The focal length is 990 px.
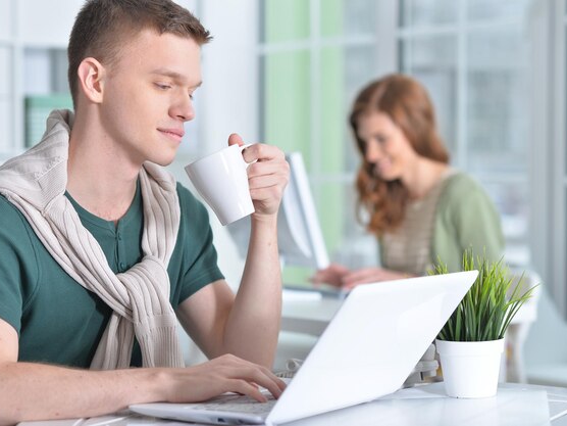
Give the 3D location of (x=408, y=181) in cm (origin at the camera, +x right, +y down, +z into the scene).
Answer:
(41, -10, 328)

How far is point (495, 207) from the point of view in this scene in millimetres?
3166

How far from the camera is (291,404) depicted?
45.0 inches

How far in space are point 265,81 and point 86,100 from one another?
3.14 m

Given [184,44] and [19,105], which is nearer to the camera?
[184,44]

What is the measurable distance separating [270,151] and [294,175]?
91 centimetres

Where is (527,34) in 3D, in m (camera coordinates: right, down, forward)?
(0.88, -0.65, 3.60)

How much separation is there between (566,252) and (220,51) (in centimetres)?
192

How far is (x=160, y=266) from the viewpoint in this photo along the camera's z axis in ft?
5.43

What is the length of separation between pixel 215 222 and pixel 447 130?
1.12 meters

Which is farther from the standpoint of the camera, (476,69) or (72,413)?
(476,69)

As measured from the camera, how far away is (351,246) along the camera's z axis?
477 centimetres

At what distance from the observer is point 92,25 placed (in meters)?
1.68

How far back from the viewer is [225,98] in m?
4.72

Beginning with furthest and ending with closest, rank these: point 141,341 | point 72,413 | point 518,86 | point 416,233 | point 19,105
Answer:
point 518,86 → point 19,105 → point 416,233 → point 141,341 → point 72,413

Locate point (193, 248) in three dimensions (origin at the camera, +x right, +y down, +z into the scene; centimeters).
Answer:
(-17, 7, 183)

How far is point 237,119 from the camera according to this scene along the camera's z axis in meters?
4.75

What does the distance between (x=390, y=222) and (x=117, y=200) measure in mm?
1693

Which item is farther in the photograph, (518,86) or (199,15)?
(518,86)

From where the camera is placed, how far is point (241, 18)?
15.4 ft

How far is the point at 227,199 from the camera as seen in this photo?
149 centimetres

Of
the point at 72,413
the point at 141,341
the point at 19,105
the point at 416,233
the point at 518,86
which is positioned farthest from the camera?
the point at 518,86

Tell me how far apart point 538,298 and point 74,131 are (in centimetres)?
211
